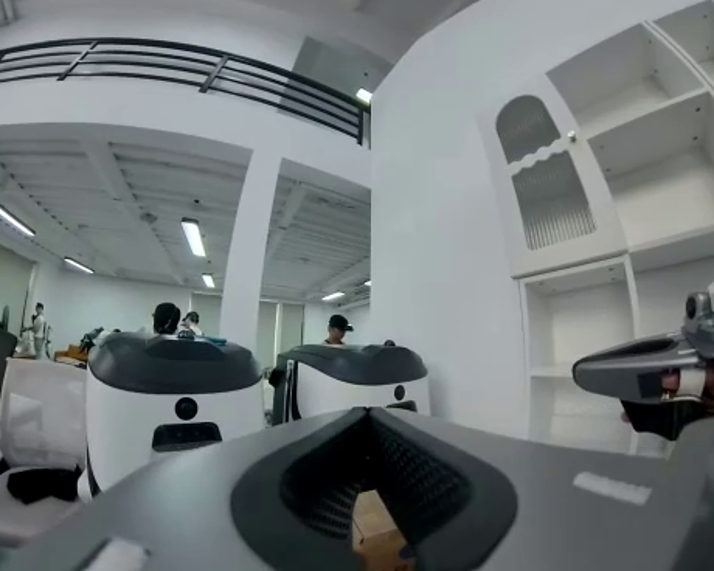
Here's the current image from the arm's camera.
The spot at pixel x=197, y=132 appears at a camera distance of 1.2 m.
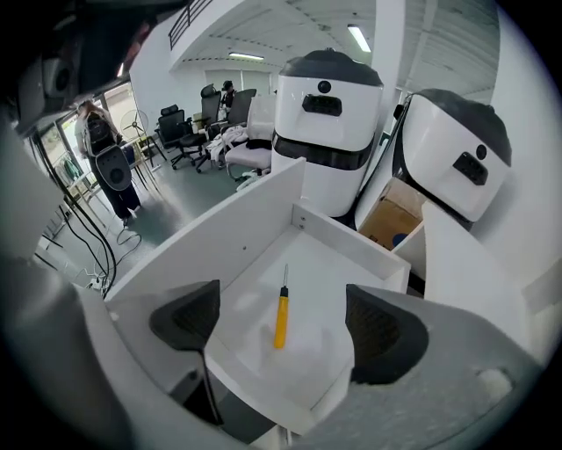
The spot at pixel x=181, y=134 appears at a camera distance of 1.6 m.
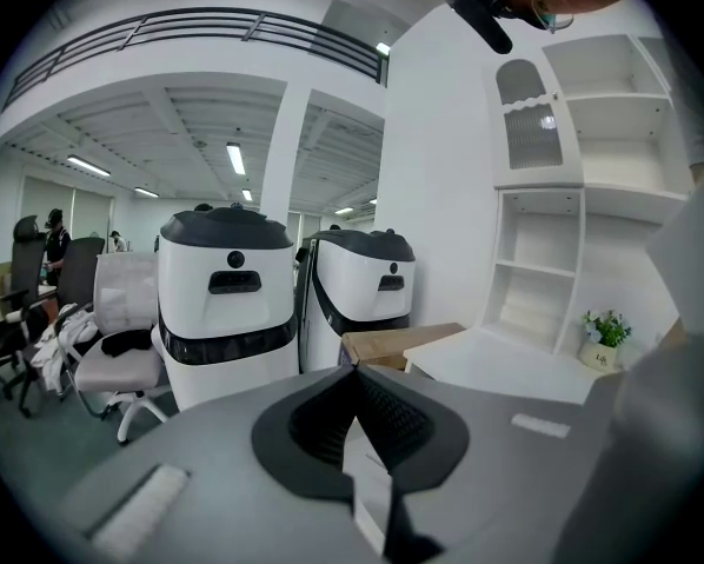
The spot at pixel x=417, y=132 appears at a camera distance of 1.0 m.
